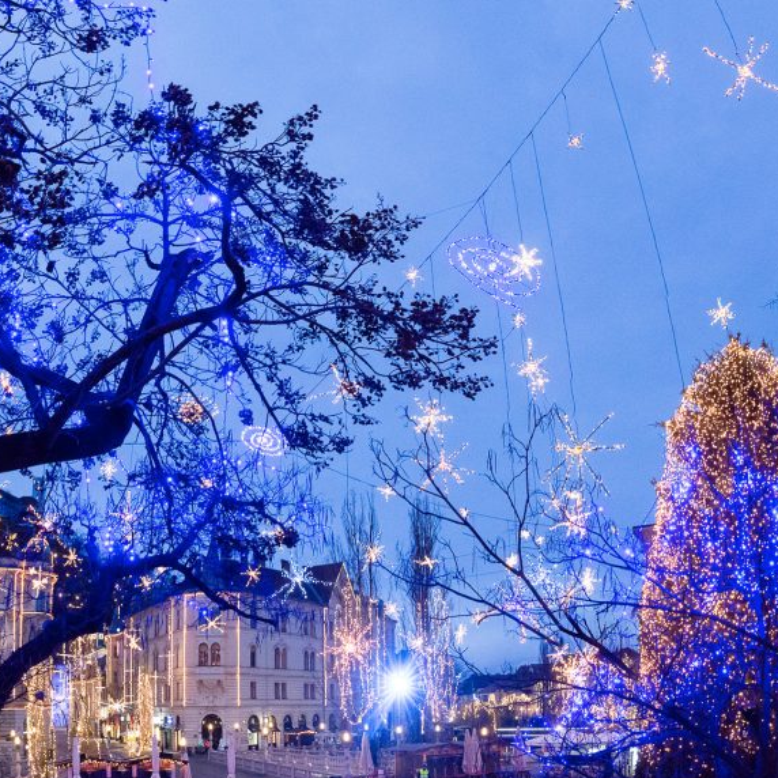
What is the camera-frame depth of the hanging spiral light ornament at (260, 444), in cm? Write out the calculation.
Edges: (241, 440), (282, 440)
Real size across the line of sight: about 36.1 cm
Size in pixels = 282 - 241 = 41 px
Focal length: about 990 px
Depth = focal length * real size / size in pixels = 990 * 36.1 / 41 = 871.7 cm
